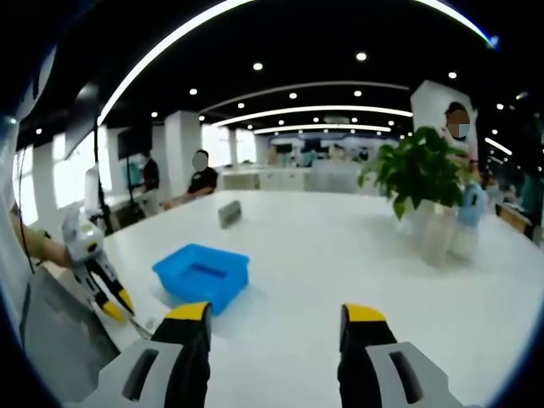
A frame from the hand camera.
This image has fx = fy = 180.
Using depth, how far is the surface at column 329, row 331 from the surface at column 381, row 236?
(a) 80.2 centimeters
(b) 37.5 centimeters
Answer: b
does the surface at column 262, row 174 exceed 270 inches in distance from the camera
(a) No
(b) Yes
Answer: a
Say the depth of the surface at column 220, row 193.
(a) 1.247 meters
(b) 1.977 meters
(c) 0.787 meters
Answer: a
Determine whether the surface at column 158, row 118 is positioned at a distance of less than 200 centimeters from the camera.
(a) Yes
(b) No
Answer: b
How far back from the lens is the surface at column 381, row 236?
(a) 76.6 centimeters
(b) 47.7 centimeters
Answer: b
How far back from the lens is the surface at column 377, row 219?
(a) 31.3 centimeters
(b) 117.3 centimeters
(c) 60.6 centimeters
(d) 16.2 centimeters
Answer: c
